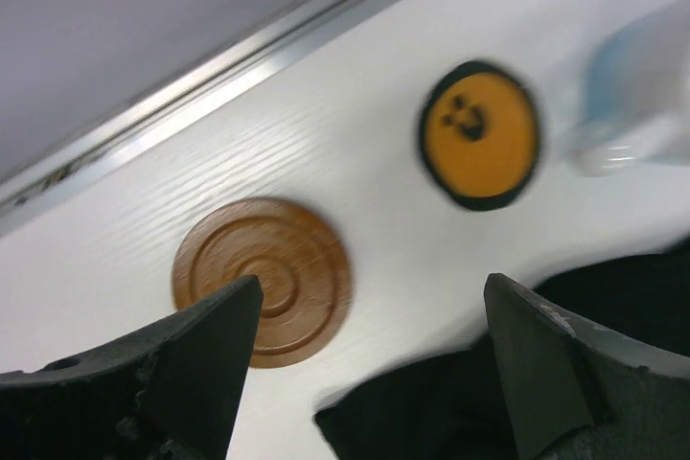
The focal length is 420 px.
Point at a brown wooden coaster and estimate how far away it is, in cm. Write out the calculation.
Position in the image: (262, 237)
Edge pixels: (198, 224), (336, 331)
Size in pixels = sqrt((336 - 198)^2 + (331 - 224)^2) = 175 px
Real size: about 10.9 cm
Depth = focal length * real size / size in pixels = 420 * 10.9 / 175 = 26.2 cm
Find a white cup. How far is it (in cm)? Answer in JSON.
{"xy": [682, 77], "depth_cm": 17.7}
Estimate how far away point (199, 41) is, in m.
0.230
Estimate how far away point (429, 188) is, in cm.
26.0
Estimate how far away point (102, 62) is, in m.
0.225
